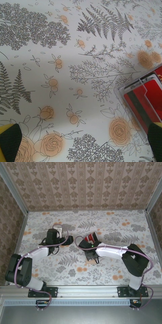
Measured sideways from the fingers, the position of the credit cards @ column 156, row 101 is 11 centimetres right.
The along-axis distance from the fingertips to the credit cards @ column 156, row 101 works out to 10 centimetres.
